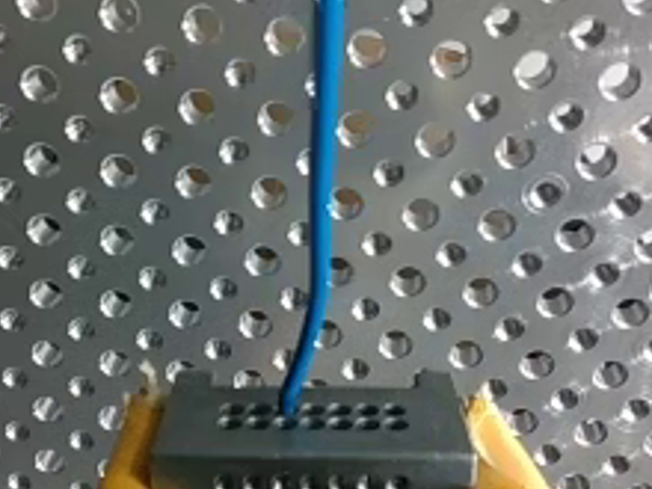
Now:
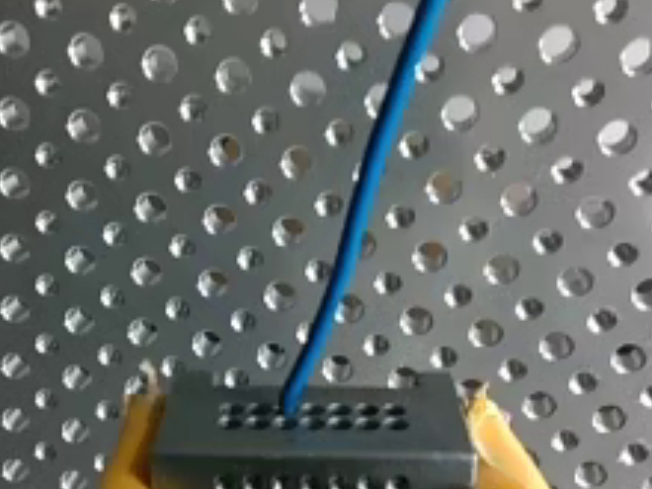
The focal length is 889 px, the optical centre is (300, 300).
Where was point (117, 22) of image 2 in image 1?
out of view
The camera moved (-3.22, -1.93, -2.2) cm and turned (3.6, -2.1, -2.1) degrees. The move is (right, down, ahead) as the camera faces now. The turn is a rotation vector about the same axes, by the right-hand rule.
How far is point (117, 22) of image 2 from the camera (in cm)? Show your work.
In image 1: out of view, so can't triangulate
Estimated depth ≈ 23.4 cm
